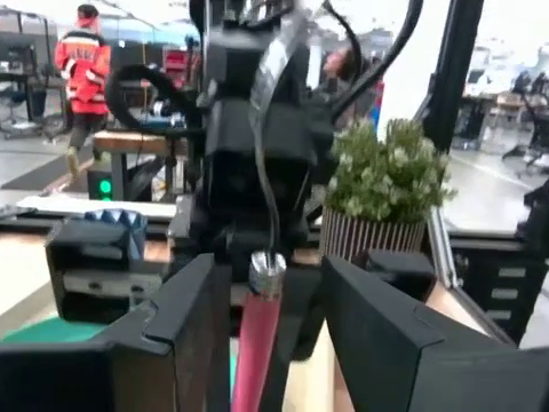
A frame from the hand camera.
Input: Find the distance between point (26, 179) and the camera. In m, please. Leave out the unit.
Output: 3.347
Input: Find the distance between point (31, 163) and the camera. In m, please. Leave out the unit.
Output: 3.842
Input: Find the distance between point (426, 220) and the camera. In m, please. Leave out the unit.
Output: 0.481
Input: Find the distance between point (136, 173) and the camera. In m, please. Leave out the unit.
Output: 1.981
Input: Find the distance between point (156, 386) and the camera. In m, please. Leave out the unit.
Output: 0.050
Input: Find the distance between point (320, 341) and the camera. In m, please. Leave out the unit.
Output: 0.404
